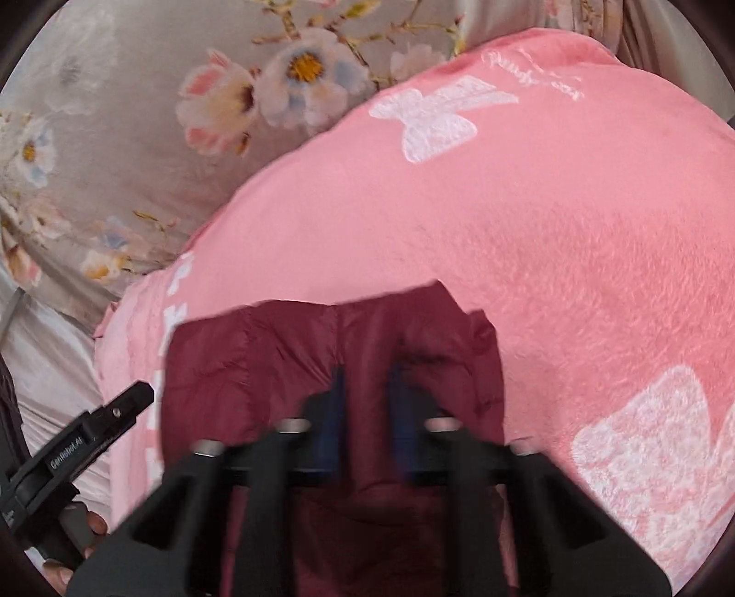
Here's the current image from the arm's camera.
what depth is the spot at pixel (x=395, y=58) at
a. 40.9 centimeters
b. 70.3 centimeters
a
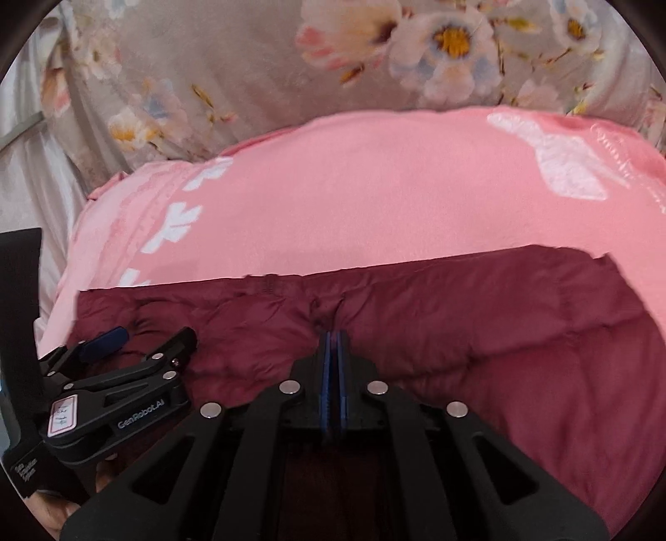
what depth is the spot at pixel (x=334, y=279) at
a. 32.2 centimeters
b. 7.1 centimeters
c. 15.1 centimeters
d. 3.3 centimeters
c
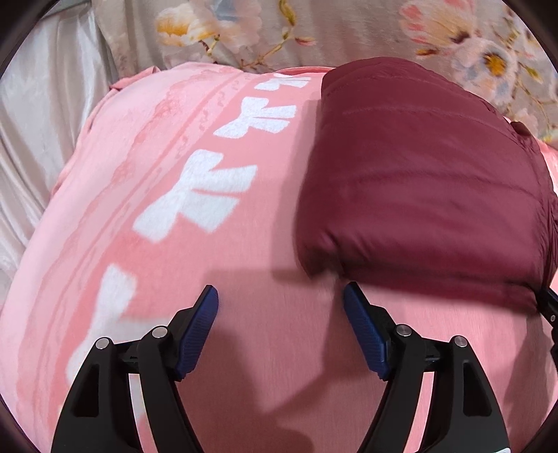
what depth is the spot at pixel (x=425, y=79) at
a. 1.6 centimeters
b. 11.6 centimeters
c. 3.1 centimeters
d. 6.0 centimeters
b
